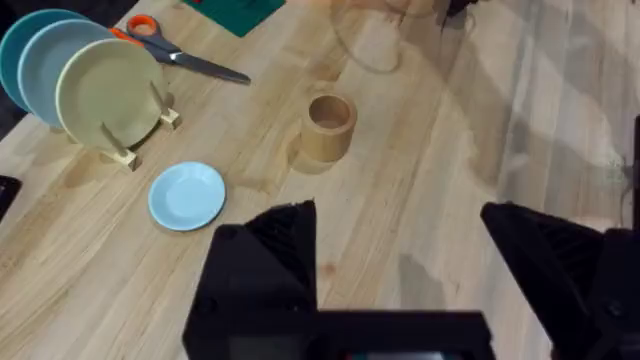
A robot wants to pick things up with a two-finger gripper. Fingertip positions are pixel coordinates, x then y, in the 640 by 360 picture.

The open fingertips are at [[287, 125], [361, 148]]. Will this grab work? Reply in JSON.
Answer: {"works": true}

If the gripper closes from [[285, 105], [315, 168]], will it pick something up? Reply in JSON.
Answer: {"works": false, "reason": "slips"}

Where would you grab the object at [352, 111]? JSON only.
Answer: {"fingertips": [[292, 124], [362, 134]]}

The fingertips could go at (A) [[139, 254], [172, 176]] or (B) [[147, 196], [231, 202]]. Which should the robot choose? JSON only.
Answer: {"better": "B", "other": "finger_hits_object"}

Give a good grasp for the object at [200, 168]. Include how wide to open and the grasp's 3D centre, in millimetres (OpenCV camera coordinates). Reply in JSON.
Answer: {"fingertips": [[150, 220], [226, 176]], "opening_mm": 90, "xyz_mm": [-137, 15, 391]}

